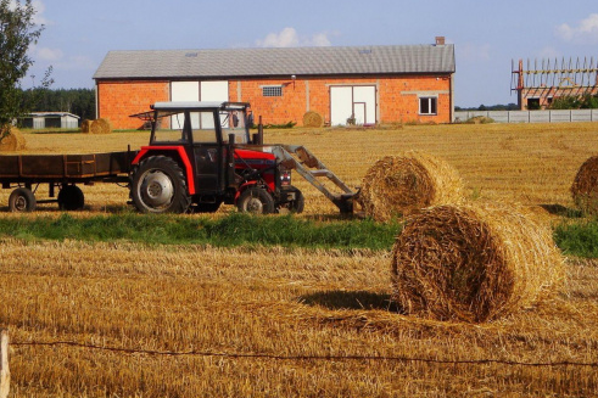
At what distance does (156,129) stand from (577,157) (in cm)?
1423

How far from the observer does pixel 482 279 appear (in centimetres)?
795

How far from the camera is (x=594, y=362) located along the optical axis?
261 inches

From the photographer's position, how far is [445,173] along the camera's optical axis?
14.4 m

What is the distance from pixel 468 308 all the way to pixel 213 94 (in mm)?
44174

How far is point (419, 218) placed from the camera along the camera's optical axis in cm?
827

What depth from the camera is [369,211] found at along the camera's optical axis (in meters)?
14.4

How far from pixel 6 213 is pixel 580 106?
1751 inches

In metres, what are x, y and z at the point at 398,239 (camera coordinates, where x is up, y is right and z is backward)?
(-0.34, 0.86, -8.32)

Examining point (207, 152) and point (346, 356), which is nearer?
point (346, 356)

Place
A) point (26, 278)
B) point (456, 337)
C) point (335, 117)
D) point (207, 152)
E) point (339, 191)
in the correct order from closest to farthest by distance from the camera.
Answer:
point (456, 337) < point (26, 278) < point (207, 152) < point (339, 191) < point (335, 117)

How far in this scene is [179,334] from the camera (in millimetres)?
7634

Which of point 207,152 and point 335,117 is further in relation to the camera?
point 335,117

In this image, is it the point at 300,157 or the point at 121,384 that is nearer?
the point at 121,384

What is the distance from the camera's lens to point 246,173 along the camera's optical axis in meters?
15.3

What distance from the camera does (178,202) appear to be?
50.2 feet

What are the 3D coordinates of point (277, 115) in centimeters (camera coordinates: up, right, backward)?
(439, -114, -5061)

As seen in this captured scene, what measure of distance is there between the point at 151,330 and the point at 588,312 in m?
3.71

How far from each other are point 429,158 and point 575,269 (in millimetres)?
4349

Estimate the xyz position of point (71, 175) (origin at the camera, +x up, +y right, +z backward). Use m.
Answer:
(0.40, -3.91, -16.66)

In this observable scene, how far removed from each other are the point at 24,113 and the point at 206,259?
203 inches

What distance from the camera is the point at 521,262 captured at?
7954mm

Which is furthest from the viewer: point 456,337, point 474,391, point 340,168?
point 340,168
